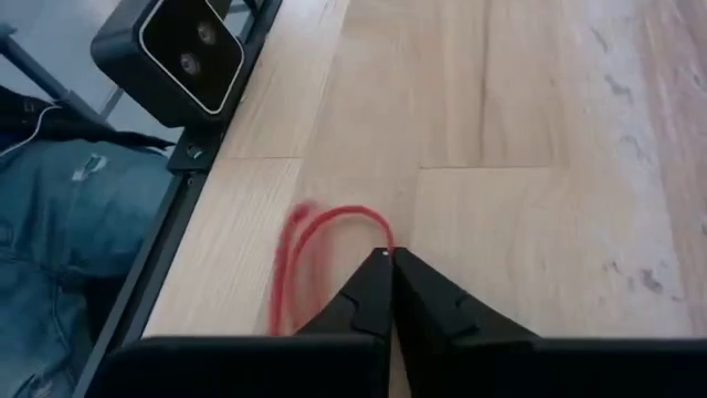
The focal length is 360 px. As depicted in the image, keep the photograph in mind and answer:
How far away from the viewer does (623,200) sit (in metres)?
0.105

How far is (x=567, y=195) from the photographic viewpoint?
0.361 feet

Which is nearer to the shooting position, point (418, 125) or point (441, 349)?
point (441, 349)

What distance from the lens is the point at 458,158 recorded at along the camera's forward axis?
4.90 inches

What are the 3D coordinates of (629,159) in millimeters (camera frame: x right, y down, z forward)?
(85, -13, 110)

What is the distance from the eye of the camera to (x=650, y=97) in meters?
0.118

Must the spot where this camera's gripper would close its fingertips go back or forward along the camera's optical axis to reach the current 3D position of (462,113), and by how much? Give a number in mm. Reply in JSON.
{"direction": "forward", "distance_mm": 23}

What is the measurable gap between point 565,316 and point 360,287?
0.056 m

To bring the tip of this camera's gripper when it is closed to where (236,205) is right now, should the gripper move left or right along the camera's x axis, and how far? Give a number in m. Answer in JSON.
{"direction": "left", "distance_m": 0.056}

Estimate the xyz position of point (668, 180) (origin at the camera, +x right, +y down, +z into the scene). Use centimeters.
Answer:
(9.3, -0.6, 10.5)

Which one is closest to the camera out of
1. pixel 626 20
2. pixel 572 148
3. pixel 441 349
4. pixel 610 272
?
pixel 441 349

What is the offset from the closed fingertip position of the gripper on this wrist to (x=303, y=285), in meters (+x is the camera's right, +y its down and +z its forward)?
(-0.027, 0.008, 0.003)

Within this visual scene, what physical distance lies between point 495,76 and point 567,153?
4.1cm

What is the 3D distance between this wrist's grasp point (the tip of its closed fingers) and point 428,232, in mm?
15

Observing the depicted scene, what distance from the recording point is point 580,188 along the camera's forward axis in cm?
11.0

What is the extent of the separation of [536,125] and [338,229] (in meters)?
0.077

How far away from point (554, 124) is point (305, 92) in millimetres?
99

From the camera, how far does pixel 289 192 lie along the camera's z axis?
135 millimetres

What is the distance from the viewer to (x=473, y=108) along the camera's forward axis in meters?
0.132

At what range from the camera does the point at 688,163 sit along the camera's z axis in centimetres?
10.5

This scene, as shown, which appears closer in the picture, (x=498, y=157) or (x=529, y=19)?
(x=498, y=157)

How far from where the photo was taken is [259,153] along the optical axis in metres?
0.148

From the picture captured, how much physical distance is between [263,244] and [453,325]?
0.081 meters

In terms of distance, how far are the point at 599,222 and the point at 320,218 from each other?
0.086 meters

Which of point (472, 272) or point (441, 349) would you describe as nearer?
point (441, 349)

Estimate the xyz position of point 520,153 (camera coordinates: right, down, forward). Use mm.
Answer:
(56, -16, 120)

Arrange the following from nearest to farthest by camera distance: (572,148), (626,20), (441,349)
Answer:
(441,349) → (572,148) → (626,20)
